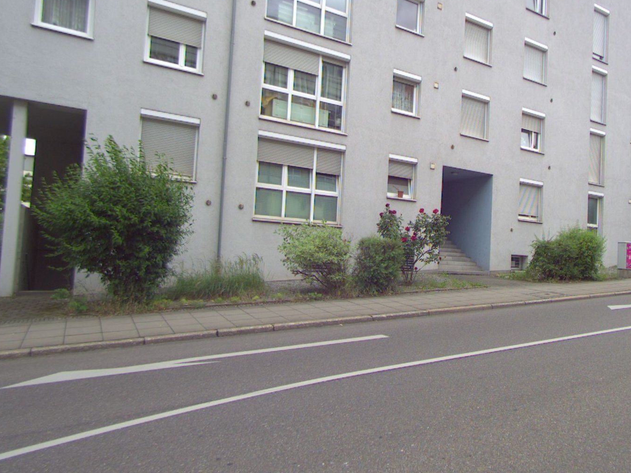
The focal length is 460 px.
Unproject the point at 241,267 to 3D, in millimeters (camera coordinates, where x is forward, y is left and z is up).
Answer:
(11477, 1777, -718)

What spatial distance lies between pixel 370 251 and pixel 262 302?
10.1 ft

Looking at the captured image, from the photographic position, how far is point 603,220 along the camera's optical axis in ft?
65.6

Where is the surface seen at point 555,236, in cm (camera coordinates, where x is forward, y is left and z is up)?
(1528, -832, -1)

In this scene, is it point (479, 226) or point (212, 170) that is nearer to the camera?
point (212, 170)

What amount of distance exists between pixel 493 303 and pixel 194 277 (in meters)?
7.07

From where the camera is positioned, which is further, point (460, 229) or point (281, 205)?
point (460, 229)

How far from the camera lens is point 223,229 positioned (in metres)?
12.6

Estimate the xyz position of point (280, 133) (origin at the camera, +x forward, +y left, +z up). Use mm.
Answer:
(13258, 965, 2841)

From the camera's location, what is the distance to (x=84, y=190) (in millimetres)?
8996

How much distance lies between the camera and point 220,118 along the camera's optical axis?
41.2 ft

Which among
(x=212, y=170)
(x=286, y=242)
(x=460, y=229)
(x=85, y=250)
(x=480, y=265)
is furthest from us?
(x=460, y=229)

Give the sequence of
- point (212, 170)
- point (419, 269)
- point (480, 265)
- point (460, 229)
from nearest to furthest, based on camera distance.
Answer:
point (212, 170) → point (419, 269) → point (480, 265) → point (460, 229)

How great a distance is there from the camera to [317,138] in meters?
13.8

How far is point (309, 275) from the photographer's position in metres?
11.5

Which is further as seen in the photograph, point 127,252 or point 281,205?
point 281,205

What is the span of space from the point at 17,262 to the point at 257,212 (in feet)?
19.6

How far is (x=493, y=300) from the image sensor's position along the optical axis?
34.5ft

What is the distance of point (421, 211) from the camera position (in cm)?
1543

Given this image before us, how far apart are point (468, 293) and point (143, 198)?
7758mm

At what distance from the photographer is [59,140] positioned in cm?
1573

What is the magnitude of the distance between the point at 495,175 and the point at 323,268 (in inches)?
359

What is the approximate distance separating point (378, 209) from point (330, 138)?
102 inches
